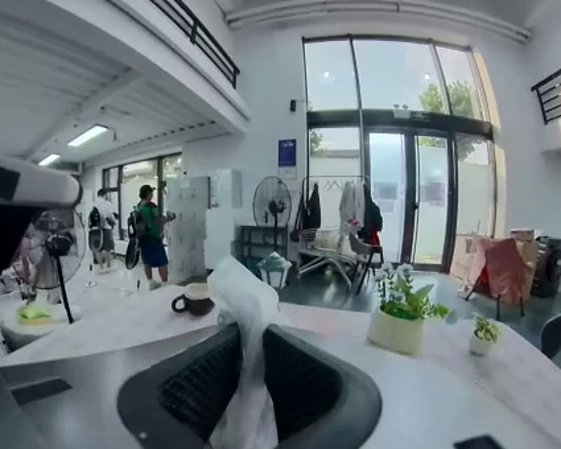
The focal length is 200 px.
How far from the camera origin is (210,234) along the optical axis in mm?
3166

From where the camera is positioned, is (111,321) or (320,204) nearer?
(111,321)

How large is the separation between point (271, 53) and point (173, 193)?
11.140 ft

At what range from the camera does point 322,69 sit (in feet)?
11.05

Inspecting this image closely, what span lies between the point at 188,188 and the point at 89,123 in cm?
227.3

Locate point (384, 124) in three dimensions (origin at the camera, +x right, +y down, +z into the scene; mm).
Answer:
(1912, -1789, 3270)

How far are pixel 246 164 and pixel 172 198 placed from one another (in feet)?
5.00

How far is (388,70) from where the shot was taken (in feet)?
10.34

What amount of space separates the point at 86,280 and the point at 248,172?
368.6 centimetres

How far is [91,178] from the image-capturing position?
14.716 ft

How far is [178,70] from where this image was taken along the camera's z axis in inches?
65.84

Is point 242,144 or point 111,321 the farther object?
point 242,144

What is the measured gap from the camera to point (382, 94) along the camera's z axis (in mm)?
3223

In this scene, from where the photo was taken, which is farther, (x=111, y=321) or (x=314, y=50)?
(x=314, y=50)

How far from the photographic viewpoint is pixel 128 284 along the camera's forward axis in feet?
9.25

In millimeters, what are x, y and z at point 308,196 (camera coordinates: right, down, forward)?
(485, -493, 3473)

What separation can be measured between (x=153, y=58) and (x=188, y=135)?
2470 mm

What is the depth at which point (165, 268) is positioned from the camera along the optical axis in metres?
2.73

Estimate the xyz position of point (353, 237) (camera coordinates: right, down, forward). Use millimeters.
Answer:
(959, 162, 2594)

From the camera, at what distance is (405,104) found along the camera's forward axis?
3159mm

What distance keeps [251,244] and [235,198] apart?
86.0cm
